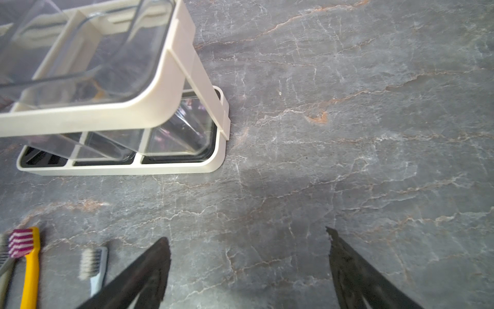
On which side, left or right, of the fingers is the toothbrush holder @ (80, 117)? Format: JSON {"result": "left"}
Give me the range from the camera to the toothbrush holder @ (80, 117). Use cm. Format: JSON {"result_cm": 8.2}
